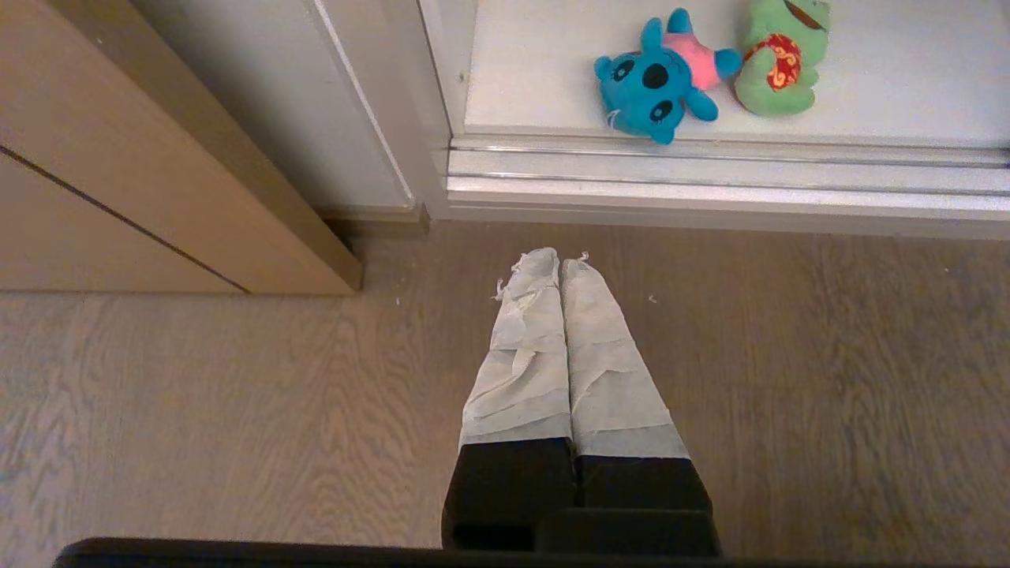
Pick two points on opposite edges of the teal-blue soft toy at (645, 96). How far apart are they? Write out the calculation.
Actual size ≈ 17.0 cm
Edge pixels: (609, 124), (710, 49)
Apparent size = √((710 − 609)² + (124 − 49)²) = 126 px
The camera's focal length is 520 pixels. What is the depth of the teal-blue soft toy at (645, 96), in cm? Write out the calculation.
Depth = focal length × actual size ÷ apparent size = 520 × 17.0 ÷ 126 = 70.2 cm
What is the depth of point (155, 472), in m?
0.686
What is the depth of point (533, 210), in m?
0.759
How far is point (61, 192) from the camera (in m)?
0.454
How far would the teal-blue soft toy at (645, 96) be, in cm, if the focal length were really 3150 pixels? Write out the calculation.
Depth = focal length × actual size ÷ apparent size = 3150 × 17.0 ÷ 126 = 425.0 cm
